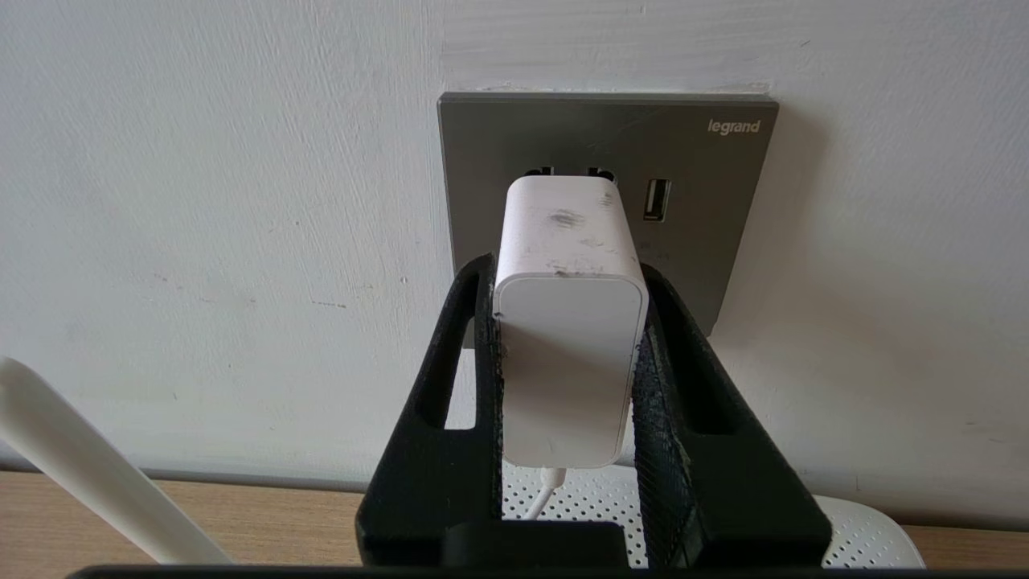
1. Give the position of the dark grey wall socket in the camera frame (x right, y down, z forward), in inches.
2.0, -1.0, 5.5
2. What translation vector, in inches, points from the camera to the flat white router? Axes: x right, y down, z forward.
5.3, 3.6, 7.8
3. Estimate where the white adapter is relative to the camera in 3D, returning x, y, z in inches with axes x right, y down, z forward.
0.5, 0.5, 4.4
